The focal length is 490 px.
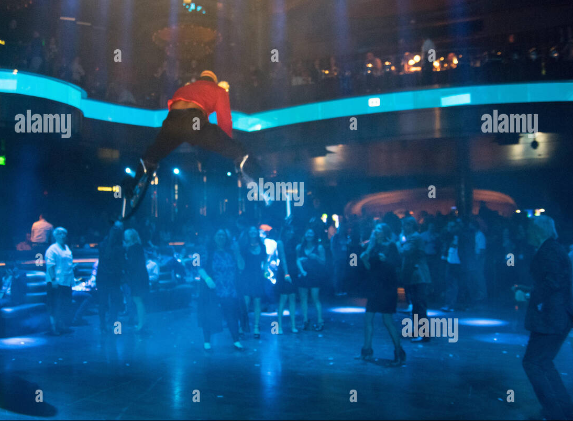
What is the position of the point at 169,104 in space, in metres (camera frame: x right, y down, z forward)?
(-1.34, -1.22, 5.62)

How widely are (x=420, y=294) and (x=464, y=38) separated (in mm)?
12811

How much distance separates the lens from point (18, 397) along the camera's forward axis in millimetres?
4704

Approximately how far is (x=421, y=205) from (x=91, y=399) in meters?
14.9

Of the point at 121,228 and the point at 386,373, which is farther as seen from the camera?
the point at 121,228

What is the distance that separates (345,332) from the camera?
7.68 m

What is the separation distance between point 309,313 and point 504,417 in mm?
5300

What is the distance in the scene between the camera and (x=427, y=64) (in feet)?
45.3

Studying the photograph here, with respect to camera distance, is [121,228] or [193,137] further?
[121,228]

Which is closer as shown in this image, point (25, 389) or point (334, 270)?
point (25, 389)

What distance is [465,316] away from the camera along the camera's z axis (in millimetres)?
8777

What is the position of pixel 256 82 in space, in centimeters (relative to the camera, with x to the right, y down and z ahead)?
(-99, -428, 1641)

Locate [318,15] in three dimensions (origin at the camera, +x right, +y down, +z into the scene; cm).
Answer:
(118, -719, 1819)

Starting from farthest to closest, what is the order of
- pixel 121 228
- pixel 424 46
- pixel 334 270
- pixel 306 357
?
pixel 424 46, pixel 334 270, pixel 121 228, pixel 306 357

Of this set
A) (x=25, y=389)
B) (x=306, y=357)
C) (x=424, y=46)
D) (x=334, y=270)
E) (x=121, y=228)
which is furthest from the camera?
(x=424, y=46)

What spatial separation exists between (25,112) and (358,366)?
1050 centimetres

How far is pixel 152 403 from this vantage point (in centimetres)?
452

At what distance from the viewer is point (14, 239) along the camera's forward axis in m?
13.6

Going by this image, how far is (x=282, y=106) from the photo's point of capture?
624 inches

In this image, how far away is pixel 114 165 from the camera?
49.9ft

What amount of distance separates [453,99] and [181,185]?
9.10m

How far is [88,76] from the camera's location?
1644cm
